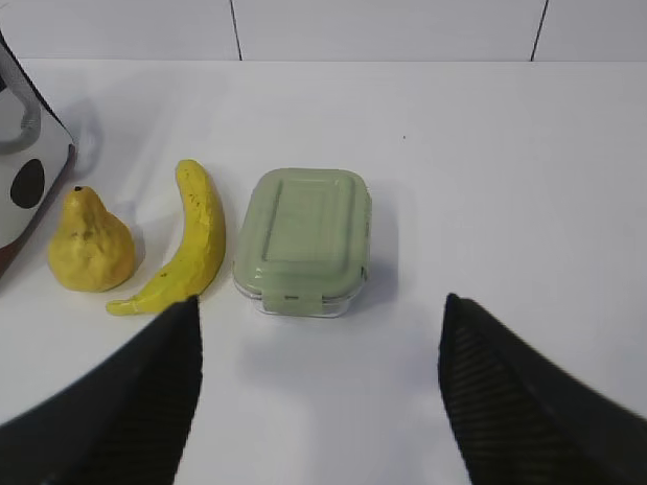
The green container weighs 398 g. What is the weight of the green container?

The green container weighs 398 g.

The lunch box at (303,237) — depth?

411 millimetres.

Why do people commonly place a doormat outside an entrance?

A doormat allows people to wipe dirt and moisture from their shoes before entering.

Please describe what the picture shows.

A pear, a banana and a green container rest on a white surface, with a white object bearing black spots partly visible at the left edge and two dark gripper fingers in the foreground.

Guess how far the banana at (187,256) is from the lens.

435 millimetres.

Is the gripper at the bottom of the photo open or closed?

It is open.

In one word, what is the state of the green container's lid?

Shut

